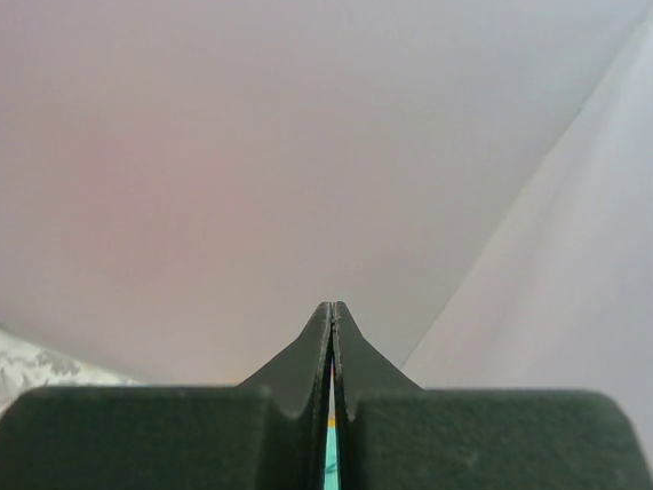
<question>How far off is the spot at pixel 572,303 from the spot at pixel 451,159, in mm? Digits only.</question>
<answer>276</answer>
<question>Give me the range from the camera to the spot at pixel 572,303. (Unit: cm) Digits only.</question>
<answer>53</answer>
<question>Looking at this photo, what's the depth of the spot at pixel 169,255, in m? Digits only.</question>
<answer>0.78</answer>
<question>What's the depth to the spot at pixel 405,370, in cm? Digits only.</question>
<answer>83</answer>
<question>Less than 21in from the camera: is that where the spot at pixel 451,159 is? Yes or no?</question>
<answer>No</answer>
